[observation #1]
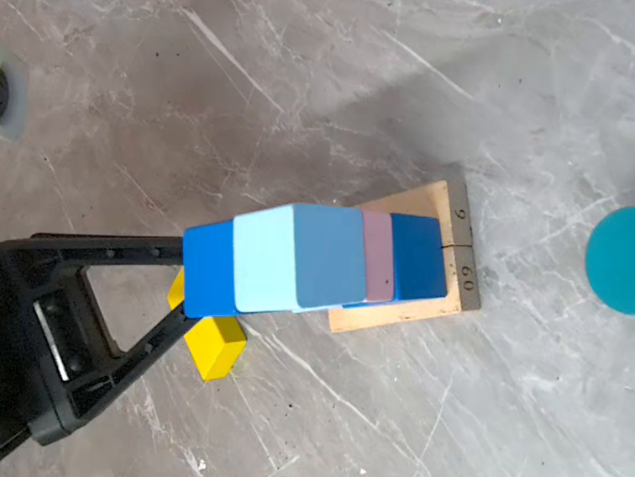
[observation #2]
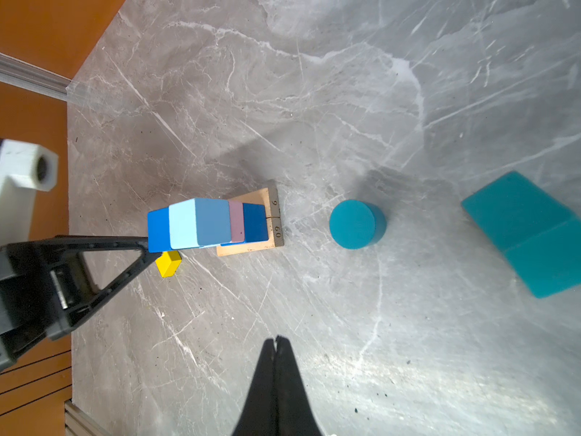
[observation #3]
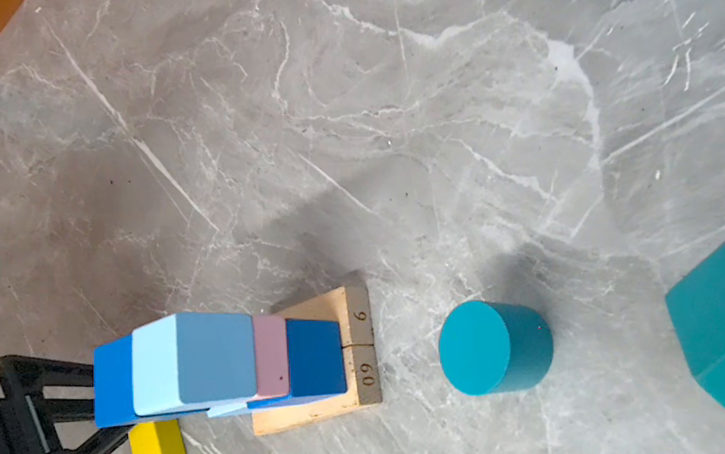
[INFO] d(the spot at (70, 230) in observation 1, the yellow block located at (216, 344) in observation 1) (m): 0.25
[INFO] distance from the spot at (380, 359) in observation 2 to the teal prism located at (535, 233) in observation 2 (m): 0.12
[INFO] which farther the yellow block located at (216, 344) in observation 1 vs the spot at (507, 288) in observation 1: yellow block located at (216, 344) in observation 1
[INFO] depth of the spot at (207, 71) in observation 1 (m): 0.38
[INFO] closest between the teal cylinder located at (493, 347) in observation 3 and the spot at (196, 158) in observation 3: teal cylinder located at (493, 347) in observation 3
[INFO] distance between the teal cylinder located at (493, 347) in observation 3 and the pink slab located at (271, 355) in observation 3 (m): 0.09
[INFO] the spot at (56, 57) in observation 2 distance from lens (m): 0.54
